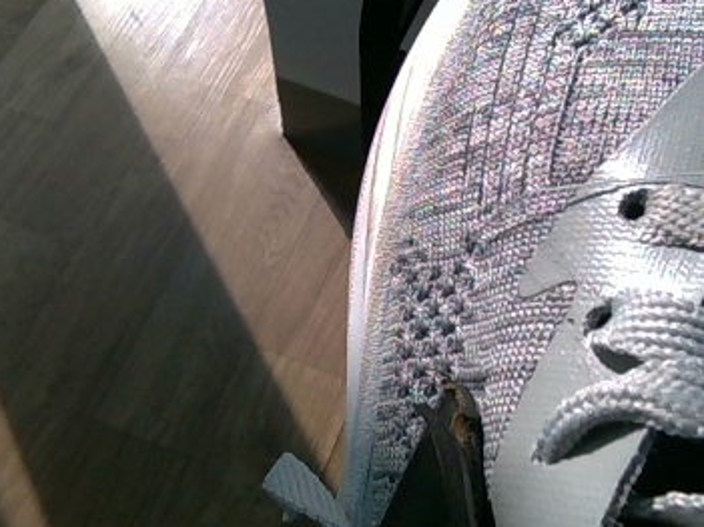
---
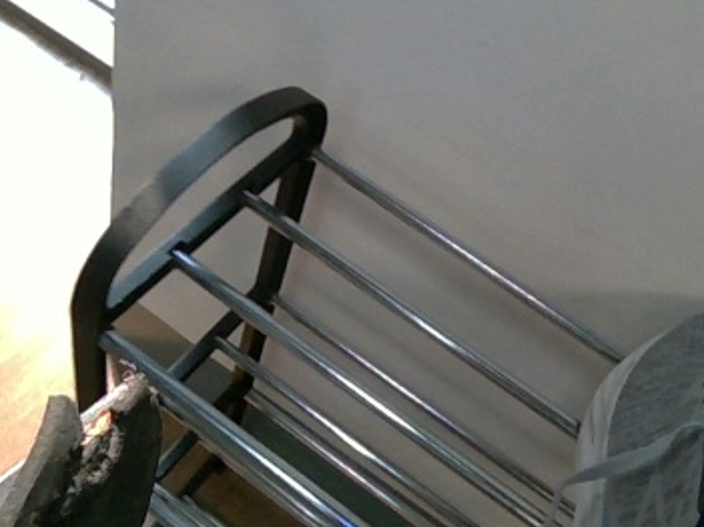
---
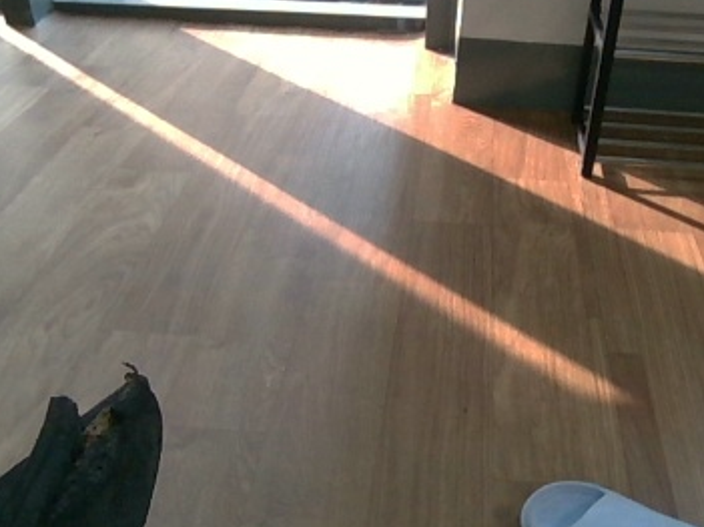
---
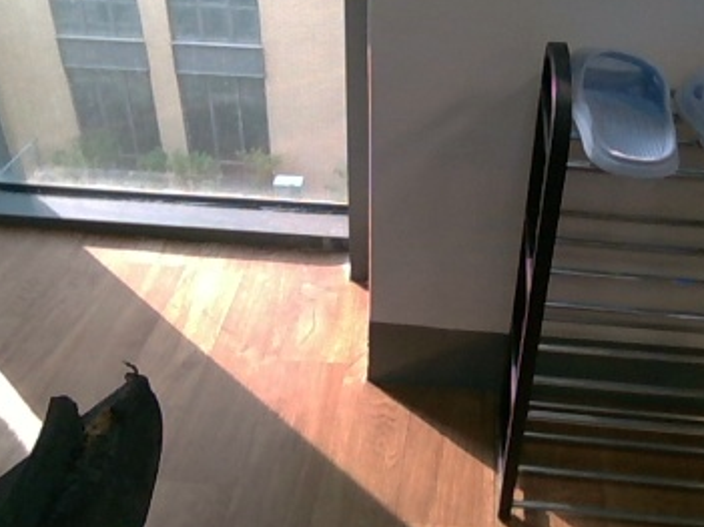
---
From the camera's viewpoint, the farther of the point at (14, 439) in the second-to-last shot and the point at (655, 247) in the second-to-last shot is the point at (655, 247) in the second-to-last shot.
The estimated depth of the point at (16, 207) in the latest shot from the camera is 1560mm.
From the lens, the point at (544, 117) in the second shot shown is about 437mm away.
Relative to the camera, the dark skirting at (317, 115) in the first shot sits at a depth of 761mm.
